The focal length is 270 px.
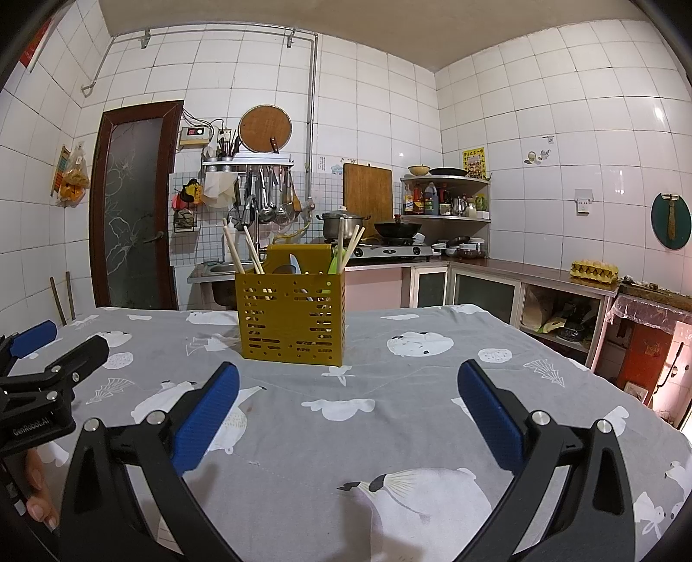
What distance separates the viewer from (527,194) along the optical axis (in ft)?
5.08

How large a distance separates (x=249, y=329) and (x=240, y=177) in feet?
4.53

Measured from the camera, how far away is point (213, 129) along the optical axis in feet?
4.43

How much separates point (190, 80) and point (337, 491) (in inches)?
84.53

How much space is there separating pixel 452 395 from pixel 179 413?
0.940ft

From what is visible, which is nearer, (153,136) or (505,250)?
(153,136)

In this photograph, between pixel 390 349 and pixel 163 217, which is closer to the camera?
pixel 390 349

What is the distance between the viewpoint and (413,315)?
0.56 m

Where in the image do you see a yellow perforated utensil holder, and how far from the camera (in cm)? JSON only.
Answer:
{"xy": [291, 317], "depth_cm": 35.4}

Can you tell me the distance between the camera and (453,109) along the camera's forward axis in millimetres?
1999

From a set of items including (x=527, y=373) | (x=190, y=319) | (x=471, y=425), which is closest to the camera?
(x=471, y=425)

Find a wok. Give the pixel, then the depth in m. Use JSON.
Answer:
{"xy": [398, 229], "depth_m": 1.629}

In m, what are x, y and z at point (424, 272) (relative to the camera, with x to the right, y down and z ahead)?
(0.468, -0.071, 1.576)

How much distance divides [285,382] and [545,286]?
4.267 feet

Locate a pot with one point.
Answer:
(342, 222)

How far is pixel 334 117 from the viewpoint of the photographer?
1.72m

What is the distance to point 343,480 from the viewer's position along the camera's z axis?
16.6cm

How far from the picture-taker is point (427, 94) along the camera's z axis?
2.07 m

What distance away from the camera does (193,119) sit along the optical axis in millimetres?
1276

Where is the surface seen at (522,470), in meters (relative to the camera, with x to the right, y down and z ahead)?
(0.042, 0.045, 0.042)

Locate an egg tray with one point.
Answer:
(595, 270)
